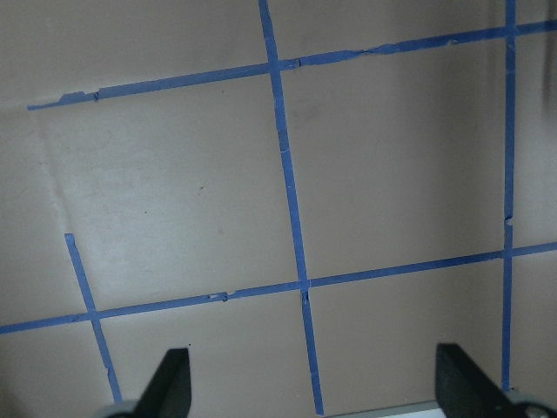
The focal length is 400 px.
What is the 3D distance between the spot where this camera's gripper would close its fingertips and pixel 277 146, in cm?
28.7

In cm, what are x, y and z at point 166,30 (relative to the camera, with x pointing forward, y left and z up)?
(38.4, 11.2, 16.8)

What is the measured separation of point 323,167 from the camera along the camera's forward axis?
42.7 centimetres

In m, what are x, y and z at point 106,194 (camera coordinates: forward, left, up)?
(0.425, 0.187, 0.012)

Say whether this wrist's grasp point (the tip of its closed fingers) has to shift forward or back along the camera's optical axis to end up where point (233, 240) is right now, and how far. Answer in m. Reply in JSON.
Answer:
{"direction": "forward", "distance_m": 0.286}

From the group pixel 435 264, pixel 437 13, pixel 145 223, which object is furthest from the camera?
pixel 435 264

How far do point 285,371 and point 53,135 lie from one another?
0.372 metres

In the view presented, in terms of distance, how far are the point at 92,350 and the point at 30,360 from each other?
0.250 feet

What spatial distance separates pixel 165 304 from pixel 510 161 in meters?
0.414

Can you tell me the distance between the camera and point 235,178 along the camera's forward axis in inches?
16.79

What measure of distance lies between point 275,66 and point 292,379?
367 mm

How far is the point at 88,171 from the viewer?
1.371 feet

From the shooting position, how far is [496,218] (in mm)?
451

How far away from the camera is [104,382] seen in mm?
489

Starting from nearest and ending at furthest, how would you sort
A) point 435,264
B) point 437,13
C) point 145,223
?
1. point 437,13
2. point 145,223
3. point 435,264

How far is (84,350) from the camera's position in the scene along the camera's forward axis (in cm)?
47.6

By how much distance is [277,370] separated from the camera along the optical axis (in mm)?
494

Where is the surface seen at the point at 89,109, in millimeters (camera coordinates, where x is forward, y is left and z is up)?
(401, 194, 97)

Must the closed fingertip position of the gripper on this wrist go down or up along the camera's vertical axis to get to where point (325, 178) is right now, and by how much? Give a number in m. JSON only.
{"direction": "up", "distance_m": 0.089}

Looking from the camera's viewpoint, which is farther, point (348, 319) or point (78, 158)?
point (348, 319)

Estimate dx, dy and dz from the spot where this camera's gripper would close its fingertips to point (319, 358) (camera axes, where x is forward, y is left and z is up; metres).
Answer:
(0.332, -0.033, -0.126)

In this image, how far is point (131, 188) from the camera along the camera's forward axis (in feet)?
1.393

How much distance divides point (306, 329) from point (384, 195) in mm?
184

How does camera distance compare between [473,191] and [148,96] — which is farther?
[473,191]

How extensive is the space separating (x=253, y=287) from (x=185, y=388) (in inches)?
12.82

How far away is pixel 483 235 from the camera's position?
456 mm

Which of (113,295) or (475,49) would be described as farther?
(113,295)
